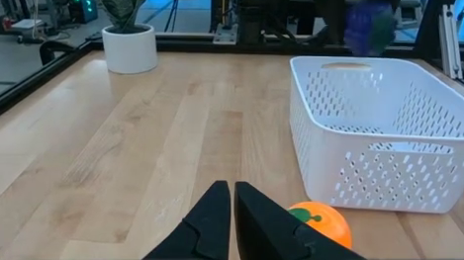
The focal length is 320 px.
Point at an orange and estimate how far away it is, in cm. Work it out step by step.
Position in the image: (317, 214)
Edge pixels: (299, 203), (350, 235)
Span in the image = sqrt((350 - 299)**2 + (235 - 203)**2) = 60 px
Physical span ~ 4.1 cm
Distance from the camera = focal length * physical span / span in the image = 320 * 4.1 / 60 = 21.9 cm
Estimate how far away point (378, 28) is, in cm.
29.9
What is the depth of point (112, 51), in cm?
59.1
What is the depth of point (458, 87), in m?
0.541
